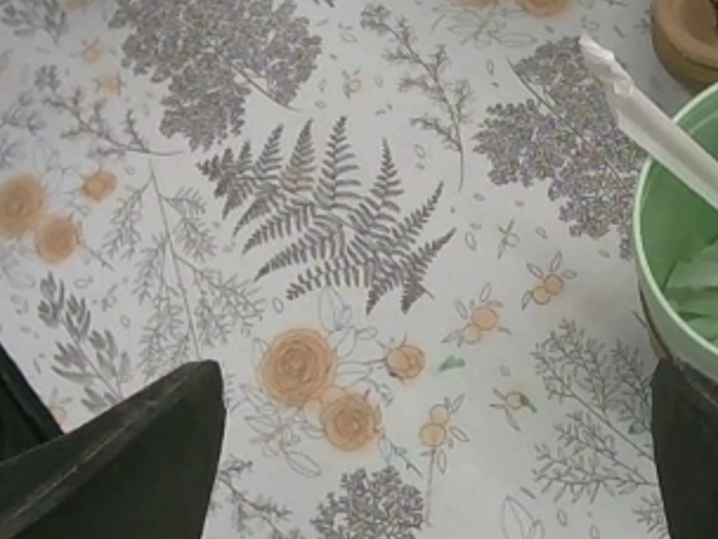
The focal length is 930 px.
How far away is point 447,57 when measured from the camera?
0.503 metres

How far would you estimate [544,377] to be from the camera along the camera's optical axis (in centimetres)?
42.8

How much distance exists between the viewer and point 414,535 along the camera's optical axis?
1.396ft

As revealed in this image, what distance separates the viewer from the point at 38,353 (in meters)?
0.529

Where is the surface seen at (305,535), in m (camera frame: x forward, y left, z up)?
(0.443, 0.024, -0.126)

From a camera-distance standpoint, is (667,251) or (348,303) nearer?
(667,251)

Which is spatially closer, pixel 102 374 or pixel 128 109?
pixel 102 374

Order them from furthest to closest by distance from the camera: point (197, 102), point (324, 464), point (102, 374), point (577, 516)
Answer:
point (197, 102) → point (102, 374) → point (324, 464) → point (577, 516)

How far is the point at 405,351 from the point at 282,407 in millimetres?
68

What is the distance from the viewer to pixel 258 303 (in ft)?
1.616

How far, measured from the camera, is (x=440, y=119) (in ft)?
1.612

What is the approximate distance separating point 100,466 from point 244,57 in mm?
472

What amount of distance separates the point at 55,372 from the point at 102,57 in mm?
197

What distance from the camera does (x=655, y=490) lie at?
1.297 feet

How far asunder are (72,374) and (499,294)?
0.238 meters

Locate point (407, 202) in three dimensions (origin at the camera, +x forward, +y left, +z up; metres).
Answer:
(0.482, -0.026, 0.035)

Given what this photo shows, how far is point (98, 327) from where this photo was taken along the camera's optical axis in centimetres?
52.1

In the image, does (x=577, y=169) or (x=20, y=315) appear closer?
(x=577, y=169)

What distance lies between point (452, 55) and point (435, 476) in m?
0.224

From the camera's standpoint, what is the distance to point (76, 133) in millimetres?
573

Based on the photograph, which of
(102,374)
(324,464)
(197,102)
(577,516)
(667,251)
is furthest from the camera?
(197,102)

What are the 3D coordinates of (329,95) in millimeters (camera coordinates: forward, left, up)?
(520, 16, 97)

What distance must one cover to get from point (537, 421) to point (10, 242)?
0.329 m
